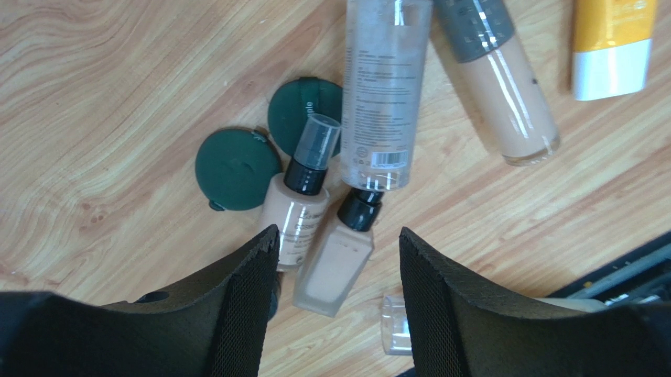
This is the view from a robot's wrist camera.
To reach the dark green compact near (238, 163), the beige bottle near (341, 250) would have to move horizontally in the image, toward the left.
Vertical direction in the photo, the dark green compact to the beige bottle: down.
